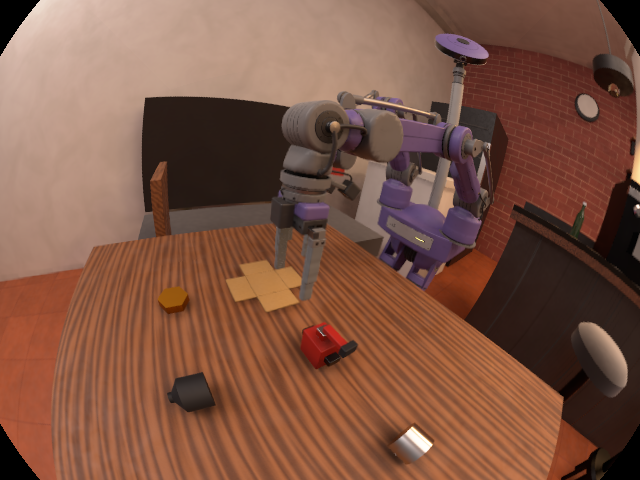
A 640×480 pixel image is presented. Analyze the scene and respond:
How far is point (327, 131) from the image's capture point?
0.782ft

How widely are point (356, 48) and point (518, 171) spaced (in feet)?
10.080

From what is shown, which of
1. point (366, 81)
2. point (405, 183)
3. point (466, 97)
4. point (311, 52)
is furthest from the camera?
point (466, 97)

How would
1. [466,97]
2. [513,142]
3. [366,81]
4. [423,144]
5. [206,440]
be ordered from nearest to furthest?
1. [206,440]
2. [423,144]
3. [366,81]
4. [513,142]
5. [466,97]

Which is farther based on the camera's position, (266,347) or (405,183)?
(405,183)

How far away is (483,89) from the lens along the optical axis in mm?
2553

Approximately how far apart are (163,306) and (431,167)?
116.93 inches

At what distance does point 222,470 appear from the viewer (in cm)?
14.7

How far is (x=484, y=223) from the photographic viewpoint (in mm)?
3142

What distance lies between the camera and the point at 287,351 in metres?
0.354

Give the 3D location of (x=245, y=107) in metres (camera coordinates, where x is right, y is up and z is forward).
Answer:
(-0.552, 0.982, 1.382)

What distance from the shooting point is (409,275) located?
946 millimetres

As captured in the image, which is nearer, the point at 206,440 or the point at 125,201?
the point at 206,440

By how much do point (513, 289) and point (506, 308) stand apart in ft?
0.484

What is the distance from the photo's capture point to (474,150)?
1.378 feet

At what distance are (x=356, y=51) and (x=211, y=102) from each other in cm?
169.1

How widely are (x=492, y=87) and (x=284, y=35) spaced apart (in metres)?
3.609

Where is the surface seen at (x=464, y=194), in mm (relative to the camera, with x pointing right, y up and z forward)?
(472, 149, 610)

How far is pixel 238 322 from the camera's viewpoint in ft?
1.276

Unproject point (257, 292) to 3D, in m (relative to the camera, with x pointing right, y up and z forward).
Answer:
(-0.138, -0.116, 0.470)

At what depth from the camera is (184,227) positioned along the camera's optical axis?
1204mm

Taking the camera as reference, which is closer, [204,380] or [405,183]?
[204,380]

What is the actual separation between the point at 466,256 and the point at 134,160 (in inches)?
165.82
